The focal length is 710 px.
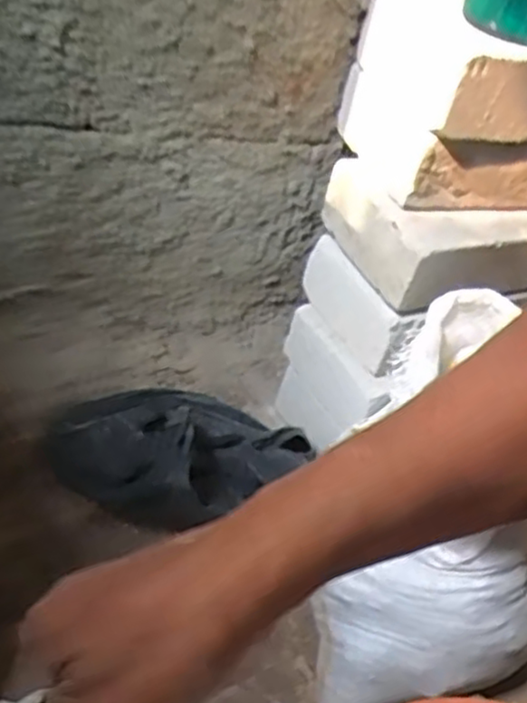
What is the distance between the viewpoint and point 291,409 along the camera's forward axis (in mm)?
1056

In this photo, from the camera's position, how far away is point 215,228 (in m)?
0.983

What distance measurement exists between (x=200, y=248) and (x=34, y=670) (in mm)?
781

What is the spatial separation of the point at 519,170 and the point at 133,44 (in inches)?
18.18

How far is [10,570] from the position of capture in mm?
831

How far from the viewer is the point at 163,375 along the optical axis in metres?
1.069

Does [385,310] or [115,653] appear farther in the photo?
[385,310]

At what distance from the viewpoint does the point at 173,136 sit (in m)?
0.853

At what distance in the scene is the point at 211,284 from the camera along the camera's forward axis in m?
1.046

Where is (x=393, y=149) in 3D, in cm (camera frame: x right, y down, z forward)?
(16.8, -25.3, 91.3)

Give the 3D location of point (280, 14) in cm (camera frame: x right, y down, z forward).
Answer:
(2.3, -35.8, 80.5)

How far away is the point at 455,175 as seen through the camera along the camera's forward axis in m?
0.842

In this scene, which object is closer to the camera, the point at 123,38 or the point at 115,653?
the point at 115,653

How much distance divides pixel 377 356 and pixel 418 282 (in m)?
0.121

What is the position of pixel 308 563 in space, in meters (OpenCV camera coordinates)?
(0.017, 0.081, 0.264)

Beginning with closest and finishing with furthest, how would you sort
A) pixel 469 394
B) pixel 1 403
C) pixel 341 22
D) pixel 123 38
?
pixel 469 394 < pixel 123 38 < pixel 341 22 < pixel 1 403

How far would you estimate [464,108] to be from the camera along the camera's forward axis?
29.68 inches

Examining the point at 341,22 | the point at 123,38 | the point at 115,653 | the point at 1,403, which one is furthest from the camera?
the point at 1,403

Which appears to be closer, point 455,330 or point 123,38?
point 123,38

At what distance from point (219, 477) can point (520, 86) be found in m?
0.577

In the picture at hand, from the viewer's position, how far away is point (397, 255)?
842 millimetres

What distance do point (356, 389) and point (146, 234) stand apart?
1.089ft

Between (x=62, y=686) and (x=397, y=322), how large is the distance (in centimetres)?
69.9
